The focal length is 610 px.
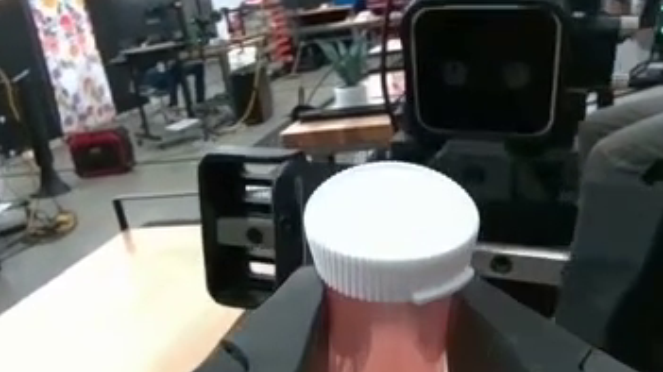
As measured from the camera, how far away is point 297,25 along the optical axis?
525.9 cm

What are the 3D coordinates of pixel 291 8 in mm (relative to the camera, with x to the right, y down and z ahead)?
(-339, -1522, 5273)

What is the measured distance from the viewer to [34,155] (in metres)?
4.149

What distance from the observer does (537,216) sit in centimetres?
17.6

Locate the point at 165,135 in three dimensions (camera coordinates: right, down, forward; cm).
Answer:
(-138.2, -42.3, 511.8)

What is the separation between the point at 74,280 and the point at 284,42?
16.440 feet

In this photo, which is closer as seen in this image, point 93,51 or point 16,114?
point 16,114

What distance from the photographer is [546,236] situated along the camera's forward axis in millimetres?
175

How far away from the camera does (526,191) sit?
6.98 inches

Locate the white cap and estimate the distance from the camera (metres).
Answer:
(391, 233), 0.090 metres

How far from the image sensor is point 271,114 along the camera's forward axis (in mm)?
5306

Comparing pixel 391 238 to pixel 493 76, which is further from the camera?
pixel 493 76

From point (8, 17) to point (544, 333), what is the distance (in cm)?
484.8

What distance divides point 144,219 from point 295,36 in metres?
4.832

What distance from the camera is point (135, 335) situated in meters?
0.388

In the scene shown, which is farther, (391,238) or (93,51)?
(93,51)

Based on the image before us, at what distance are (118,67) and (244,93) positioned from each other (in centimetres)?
113.4

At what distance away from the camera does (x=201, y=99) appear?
5345 millimetres
